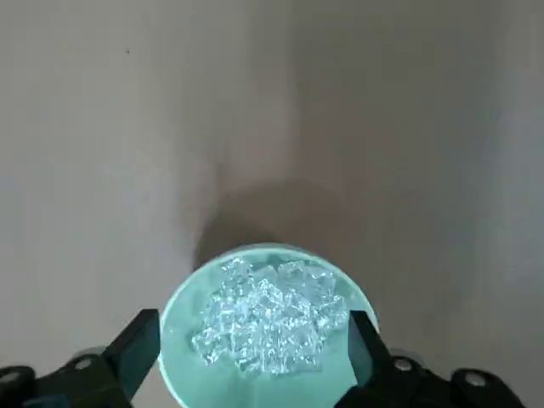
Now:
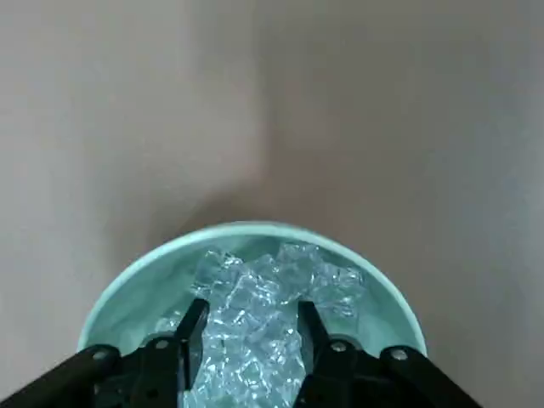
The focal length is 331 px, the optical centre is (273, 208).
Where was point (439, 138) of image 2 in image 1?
[397, 184]
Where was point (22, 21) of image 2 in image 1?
[115, 110]
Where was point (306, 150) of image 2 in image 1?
[304, 192]
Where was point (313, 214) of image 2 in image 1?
[309, 236]
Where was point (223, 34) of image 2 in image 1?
[248, 116]
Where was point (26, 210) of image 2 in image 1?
[110, 233]
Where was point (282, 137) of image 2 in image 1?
[288, 184]
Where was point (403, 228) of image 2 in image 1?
[373, 246]
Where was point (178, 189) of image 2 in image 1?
[216, 219]
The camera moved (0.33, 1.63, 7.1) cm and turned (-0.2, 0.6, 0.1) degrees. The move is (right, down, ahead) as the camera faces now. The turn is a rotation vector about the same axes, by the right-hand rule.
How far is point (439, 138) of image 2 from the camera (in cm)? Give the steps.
Match in image 1: (397, 184)
Lens distortion: small
Corrected for the turn = (397, 184) rotated by (0.2, -0.6, -0.1) degrees = (393, 183)
Shift in x = 393 - 439 = -46 px
Pixels from centre = 393 - 273 = 120 px
Depth = (focal length × move right - pixels from centre × move ahead) / shift = (331 × 0.33 - 120 × 7.1) / (-46) = (109.23 - 852) / (-46) = -742.77 / (-46) = 16.1 cm
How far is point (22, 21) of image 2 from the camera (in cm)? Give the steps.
Match in image 1: (115, 110)
Lens distortion: small
Corrected for the turn = (115, 110) rotated by (0.2, -0.6, -0.1) degrees = (110, 109)
Shift in x = 110 - 22 = 88 px
Pixels from centre = 110 - 273 = -163 px
Depth = (focal length × move right - pixels from centre × move ahead) / shift = (331 × 0.33 - (-163) × 7.1) / 88 = (109.23 - (-1157.3)) / 88 = 1266.53 / 88 = 14.4 cm
